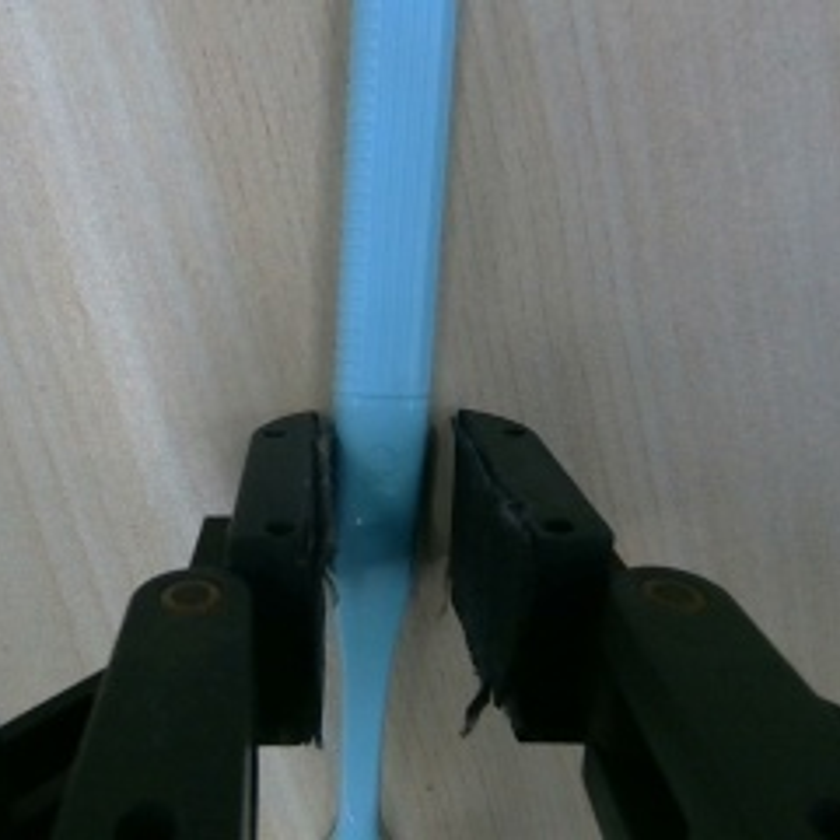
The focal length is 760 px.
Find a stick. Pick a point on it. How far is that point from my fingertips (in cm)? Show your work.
Where the fingertips would meet: pixel (393, 470), depth ≈ 11.4 cm
Stick: pixel (393, 264), depth ≈ 8.6 cm
Ahead = object depth - fingertip depth = 8.6 - 11.4 = -2.8 cm
Right of the fingertips ≈ -0.2 cm
Down from the fingertips ≈ -2.5 cm
Straight-line distance = √(ahead² + right² + down²) = √((-2.8)² + (-0.2)² + (-2.5)²) = 3.8 cm
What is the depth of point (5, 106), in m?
0.099
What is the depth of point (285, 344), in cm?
10.7
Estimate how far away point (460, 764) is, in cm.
12.4
